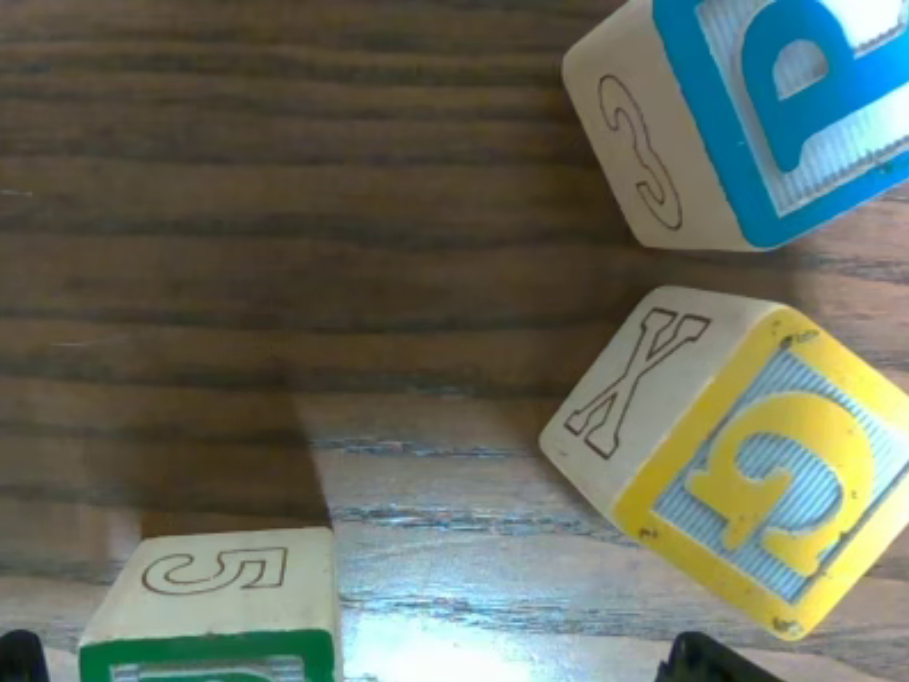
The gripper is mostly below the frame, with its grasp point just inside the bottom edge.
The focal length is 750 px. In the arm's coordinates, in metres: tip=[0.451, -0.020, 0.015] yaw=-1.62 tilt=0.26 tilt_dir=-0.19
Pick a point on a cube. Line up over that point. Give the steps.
Cube: pixel (768, 106)
Where the gripper would land: (341, 675)
Gap right in the picture ≈ 0.041 m
Gap up in the picture ≈ 0.067 m
Picture right, in the arm's axes = (cos(yaw), sin(yaw)) = (cos(-1.62), sin(-1.62)) = (-0.049, -0.999)
Picture up, in the arm's axes = (-sin(yaw), cos(yaw)) = (0.999, -0.049)
Move = gap right · picture right + gap up · picture up = 0.041 · (-0.049, -0.999) + 0.067 · (0.999, -0.049) = (0.065, -0.044) m
Target = tip + move = (0.451, -0.020) + (0.065, -0.044) = (0.516, -0.064) m
Length of the move = √(0.065² + (-0.044)²) = 0.078 m
Lined up before moving (within 0.02 m)? 0.078 ≥ 0.02, so no
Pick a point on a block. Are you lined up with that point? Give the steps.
Block: pixel (738, 442)
Where the gripper would land: (341, 675)
Gap right in the picture ≈ 0.042 m
Gap up in the picture ≈ 0.033 m
Picture right, in the arm's axes = (cos(yaw), sin(yaw)) = (cos(-1.62), sin(-1.62)) = (-0.049, -0.999)
Picture up, in the arm's axes = (-sin(yaw), cos(yaw)) = (0.999, -0.049)
Move = gap right · picture right + gap up · picture up = 0.042 · (-0.049, -0.999) + 0.033 · (0.999, -0.049) = (0.031, -0.044) m
Target = tip + move = (0.451, -0.020) + (0.031, -0.044) = (0.482, -0.064) m
Length of the move = √(0.031² + (-0.044)²) = 0.054 m
Lined up (within 0.02 m)? 0.054 ≥ 0.02, so no
